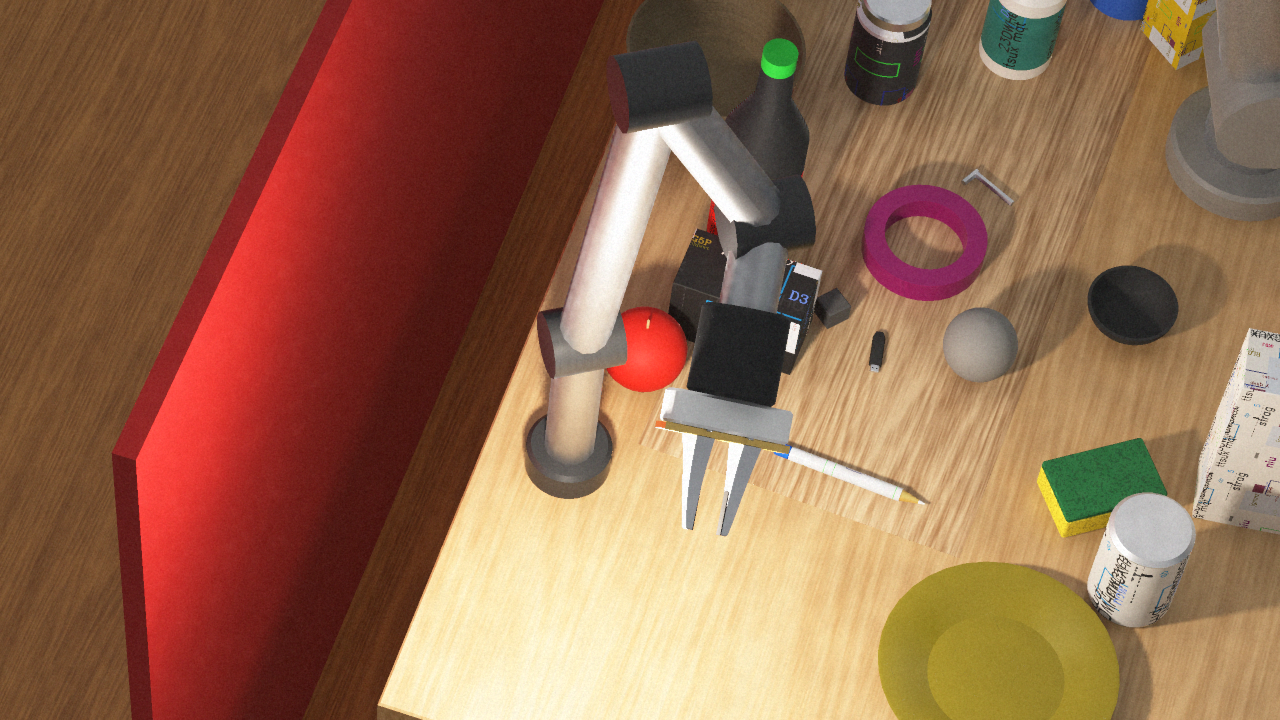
What depth would a depth sensor at the camera report for the can located at (1141, 559)? Approximately 10.3 ft
For this image, determine the depth of the bowl located at (1132, 305). Approximately 11.1 ft
I'd like the distance from the camera to the cube located at (832, 308). Approximately 11.0 ft
